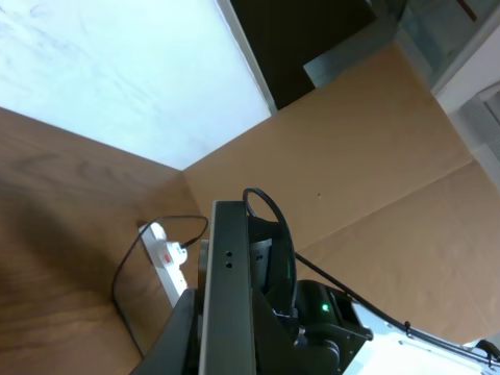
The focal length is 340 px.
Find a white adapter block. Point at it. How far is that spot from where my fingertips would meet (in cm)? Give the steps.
Where the fingertips would meet: pixel (229, 307), depth ≈ 9.5 cm
White adapter block: pixel (169, 255), depth ≈ 66.2 cm
Ahead = object depth - fingertip depth = 66.2 - 9.5 = 56.7 cm
Right of the fingertips ≈ -12.3 cm
Down from the fingertips ≈ 9.9 cm
Total distance = √(ahead² + right² + down²) = √(56.7² + (-12.3)² + 9.9²) = 58.9 cm
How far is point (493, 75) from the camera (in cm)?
216.1
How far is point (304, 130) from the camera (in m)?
1.020
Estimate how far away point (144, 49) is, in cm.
53.9
